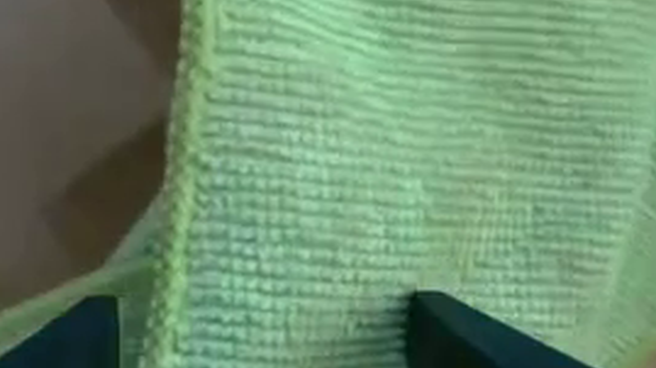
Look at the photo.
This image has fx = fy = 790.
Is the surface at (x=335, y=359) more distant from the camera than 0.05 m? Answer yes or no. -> Yes.
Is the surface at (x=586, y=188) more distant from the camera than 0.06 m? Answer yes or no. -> Yes.
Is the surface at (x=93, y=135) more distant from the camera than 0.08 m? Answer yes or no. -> Yes.
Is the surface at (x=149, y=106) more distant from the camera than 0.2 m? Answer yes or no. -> No.
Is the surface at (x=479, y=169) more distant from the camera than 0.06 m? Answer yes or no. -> Yes.
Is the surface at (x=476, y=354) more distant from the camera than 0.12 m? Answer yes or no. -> No.
